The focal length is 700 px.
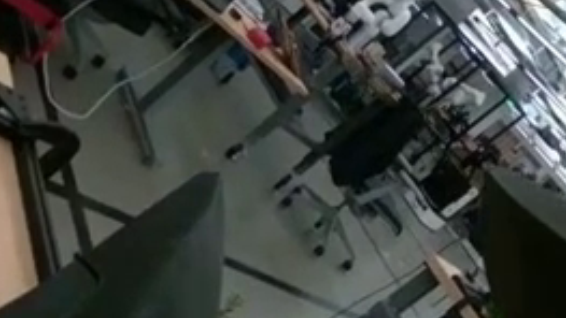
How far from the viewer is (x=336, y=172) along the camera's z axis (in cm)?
434.4

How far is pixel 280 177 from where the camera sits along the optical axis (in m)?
4.606

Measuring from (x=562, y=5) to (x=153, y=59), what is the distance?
2935 millimetres

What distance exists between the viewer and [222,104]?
4.705 metres

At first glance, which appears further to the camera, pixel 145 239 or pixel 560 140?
pixel 560 140

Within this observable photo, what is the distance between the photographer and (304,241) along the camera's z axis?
168.64 inches

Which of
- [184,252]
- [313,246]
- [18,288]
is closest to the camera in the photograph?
[184,252]

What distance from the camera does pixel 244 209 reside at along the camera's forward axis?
3.837 metres

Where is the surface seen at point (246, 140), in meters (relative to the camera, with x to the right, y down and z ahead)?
(-0.218, -0.116, 4.162)

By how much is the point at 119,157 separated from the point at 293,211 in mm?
1612

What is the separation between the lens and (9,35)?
8.896 feet

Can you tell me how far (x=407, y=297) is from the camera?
9.577 feet

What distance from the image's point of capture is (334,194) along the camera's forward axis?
4.674 metres

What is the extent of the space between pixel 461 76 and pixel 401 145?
0.917m

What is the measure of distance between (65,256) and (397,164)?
383.2 cm

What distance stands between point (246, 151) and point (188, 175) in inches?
35.18

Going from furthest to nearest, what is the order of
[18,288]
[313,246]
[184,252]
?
[313,246]
[18,288]
[184,252]

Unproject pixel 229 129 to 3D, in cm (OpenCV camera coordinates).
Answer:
(-34.4, -19.3, 446.4)

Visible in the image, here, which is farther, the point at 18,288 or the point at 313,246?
the point at 313,246

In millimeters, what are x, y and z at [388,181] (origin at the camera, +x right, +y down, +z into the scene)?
(679, 137, 4527)

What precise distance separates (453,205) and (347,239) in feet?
2.490

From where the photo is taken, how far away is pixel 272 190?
438.5cm
